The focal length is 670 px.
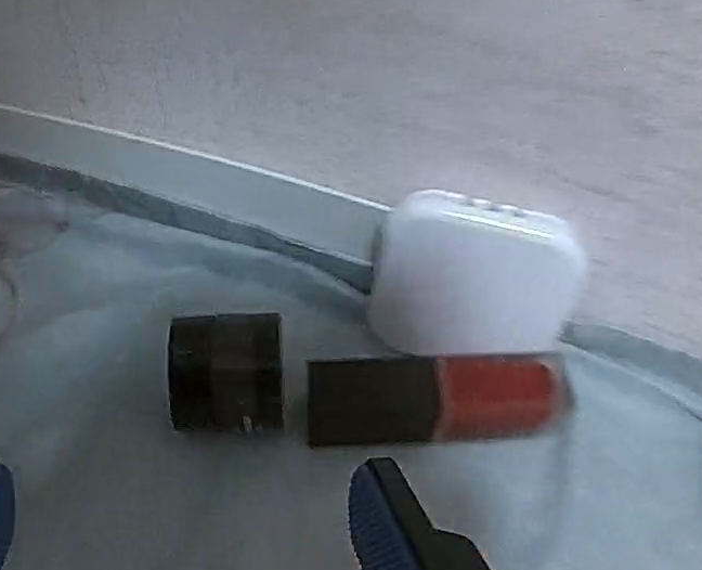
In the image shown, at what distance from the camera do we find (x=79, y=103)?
8.59 inches

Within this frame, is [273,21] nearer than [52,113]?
Yes

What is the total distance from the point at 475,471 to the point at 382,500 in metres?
0.082

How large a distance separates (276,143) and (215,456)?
0.314ft

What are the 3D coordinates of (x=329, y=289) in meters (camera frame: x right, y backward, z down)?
(-0.007, -0.210, 0.002)

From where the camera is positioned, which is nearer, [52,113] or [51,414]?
[51,414]

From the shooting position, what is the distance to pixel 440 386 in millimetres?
177

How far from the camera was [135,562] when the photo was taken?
154mm

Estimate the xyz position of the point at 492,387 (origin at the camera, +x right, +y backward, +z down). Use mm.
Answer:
(40, -179, 27)

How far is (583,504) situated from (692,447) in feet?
0.144

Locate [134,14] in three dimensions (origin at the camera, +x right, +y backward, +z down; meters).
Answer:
(-0.063, -0.185, -0.084)

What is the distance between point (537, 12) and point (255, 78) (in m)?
0.086

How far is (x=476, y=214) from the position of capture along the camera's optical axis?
0.184m

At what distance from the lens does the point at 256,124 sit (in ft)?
0.659

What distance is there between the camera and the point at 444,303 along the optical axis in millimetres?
195

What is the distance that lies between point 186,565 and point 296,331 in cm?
7.6

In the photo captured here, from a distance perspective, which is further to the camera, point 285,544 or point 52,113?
point 52,113

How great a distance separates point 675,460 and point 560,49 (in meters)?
0.119

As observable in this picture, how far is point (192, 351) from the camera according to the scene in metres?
0.171

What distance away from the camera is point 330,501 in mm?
168

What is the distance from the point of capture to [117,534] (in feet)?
0.517
